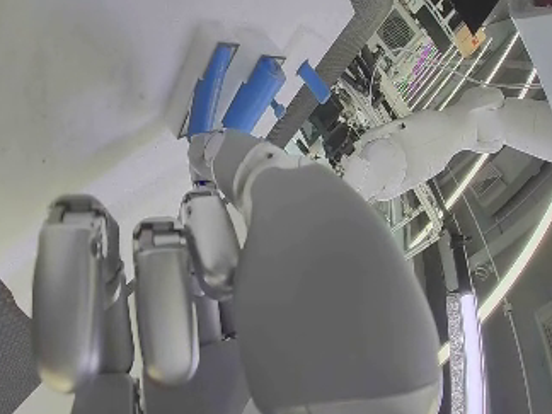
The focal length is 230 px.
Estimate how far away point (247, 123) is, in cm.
15.1
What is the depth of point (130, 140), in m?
0.110
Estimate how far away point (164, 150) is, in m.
0.149
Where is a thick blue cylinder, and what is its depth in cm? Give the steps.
Location: (254, 97)
Opposite edges: (243, 87), (269, 105)
Apparent size = √((269 − 243)² + (105 − 87)²) = 32 px
Actual size ≈ 2.0 cm
Distance from the camera = focal length × actual size / apparent size = 230 × 2.0 / 32 = 14.4 cm
